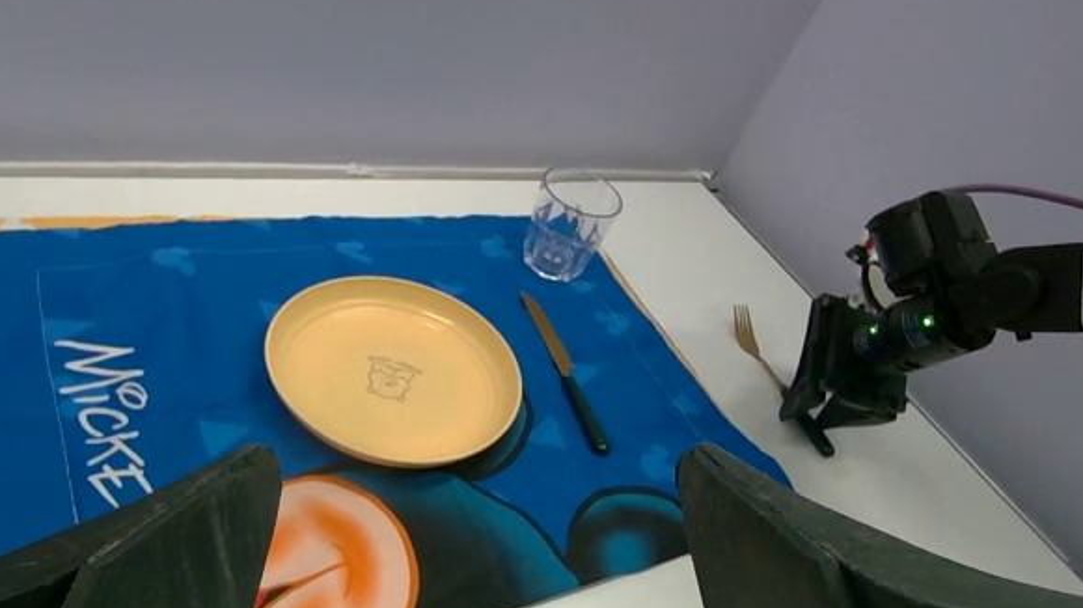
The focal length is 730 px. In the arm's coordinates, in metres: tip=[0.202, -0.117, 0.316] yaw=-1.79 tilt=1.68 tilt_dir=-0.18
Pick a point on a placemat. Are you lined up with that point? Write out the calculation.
Placemat: pixel (122, 379)
Spot straight below the gripper: below the picture
Offset right in the picture ≈ -0.178 m
Offset up in the picture ≈ 0.257 m
Picture right, in the arm's axes = (cos(yaw), sin(yaw)) = (cos(-1.79), sin(-1.79)) = (-0.217, -0.976)
Picture up, in the arm's axes = (-sin(yaw), cos(yaw)) = (0.976, -0.217)
Move = offset right × picture right + offset up × picture up = -0.178 × (-0.217, -0.976) + 0.257 × (0.976, -0.217) = (0.289, 0.118) m
Target = tip + move = (0.202, -0.117) + (0.289, 0.118) = (0.491, 0.001) m
Distance to move = √(0.289² + 0.118²) = 0.312 m
Lined up (within 0.02 m)? 0.312 ≥ 0.02, so no
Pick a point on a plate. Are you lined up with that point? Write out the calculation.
Plate: pixel (392, 370)
Spot straight below the gripper: below the picture
Offset right in the picture ≈ 0.004 m
Offset up in the picture ≈ 0.325 m
Picture right, in the arm's axes = (cos(yaw), sin(yaw)) = (cos(-1.79), sin(-1.79)) = (-0.217, -0.976)
Picture up, in the arm's axes = (-sin(yaw), cos(yaw)) = (0.976, -0.217)
Move = offset right × picture right + offset up × picture up = 0.004 × (-0.217, -0.976) + 0.325 × (0.976, -0.217) = (0.316, -0.074) m
Target = tip + move = (0.202, -0.117) + (0.316, -0.074) = (0.518, -0.191) m
Distance to move = √(0.316² + (-0.074)²) = 0.325 m
Lined up (within 0.02 m)? 0.325 ≥ 0.02, so no
